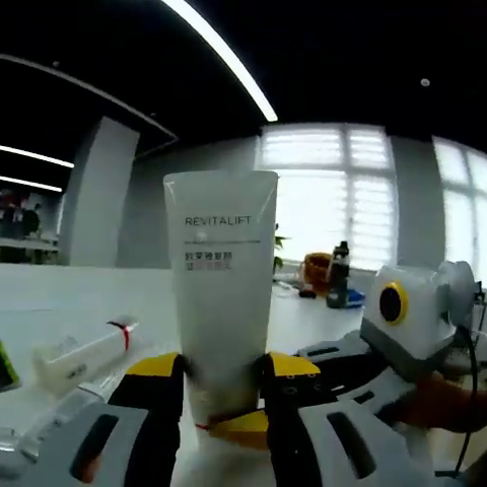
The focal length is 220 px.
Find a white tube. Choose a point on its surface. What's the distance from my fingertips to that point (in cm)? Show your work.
Where the fingertips would meet: at (213, 339), depth: about 12.4 cm
White tube: at (219, 210), depth: about 7.8 cm
Forward = object depth - fingertip depth = 7.8 - 12.4 = -4.6 cm
Right of the fingertips: about 0.3 cm
Down from the fingertips: about -6.7 cm
Straight-line distance = sqrt(forward^2 + right^2 + down^2) = sqrt((-4.6)^2 + 0.3^2 + (-6.7)^2) = 8.1 cm
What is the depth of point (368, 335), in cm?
12.9
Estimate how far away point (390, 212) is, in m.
1.679
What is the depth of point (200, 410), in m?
0.100
